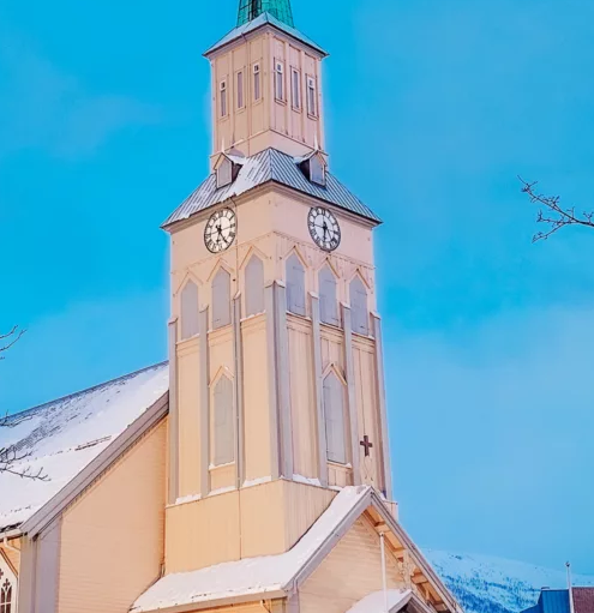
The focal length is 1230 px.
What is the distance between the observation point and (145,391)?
42.2 m

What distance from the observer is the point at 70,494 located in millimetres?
35531

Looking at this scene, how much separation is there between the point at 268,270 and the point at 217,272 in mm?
2394

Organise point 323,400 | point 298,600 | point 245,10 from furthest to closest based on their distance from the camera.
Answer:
point 245,10
point 323,400
point 298,600

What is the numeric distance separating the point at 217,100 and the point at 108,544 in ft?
55.2

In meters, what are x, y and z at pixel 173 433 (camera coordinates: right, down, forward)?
(-3.96, 4.08, 39.21)

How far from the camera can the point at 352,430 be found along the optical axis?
129 feet

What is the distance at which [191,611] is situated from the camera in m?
34.5

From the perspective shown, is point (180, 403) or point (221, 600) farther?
point (180, 403)

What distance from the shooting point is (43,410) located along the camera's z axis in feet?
156

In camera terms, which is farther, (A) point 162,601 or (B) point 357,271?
(B) point 357,271

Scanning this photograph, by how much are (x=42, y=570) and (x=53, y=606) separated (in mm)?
1046

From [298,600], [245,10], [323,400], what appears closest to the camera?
[298,600]

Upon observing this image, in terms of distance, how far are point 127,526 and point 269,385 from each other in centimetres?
613

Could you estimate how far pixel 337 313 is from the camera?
40.5 meters

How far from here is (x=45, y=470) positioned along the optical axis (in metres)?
38.5

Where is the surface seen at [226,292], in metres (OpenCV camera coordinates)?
(-2.31, -0.47, 39.93)

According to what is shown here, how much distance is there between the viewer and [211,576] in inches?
1393

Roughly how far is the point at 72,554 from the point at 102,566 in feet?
4.03

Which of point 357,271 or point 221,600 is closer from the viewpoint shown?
point 221,600

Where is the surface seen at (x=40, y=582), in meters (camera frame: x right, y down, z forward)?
(-7.19, 7.74, 33.91)

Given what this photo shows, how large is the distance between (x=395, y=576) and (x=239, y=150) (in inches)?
607

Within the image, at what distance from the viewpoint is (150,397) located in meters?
41.2
